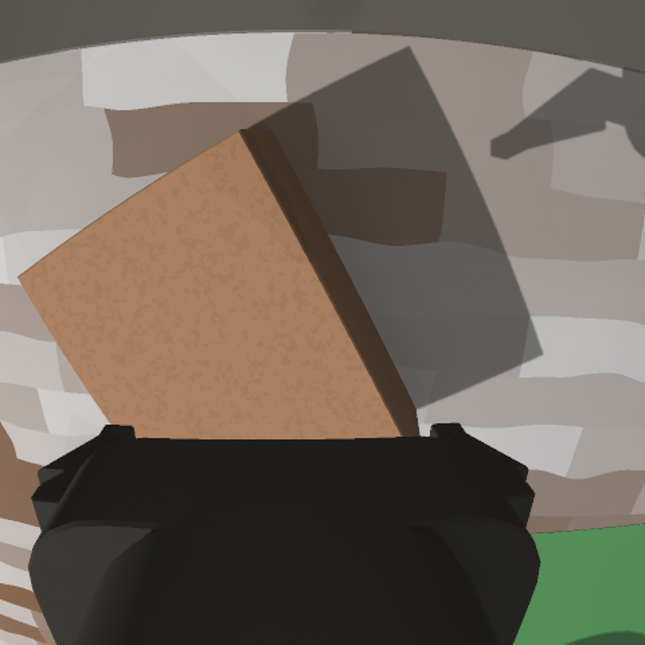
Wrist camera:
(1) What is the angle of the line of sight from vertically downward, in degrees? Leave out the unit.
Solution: 21
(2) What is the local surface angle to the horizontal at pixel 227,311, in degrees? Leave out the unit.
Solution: 0
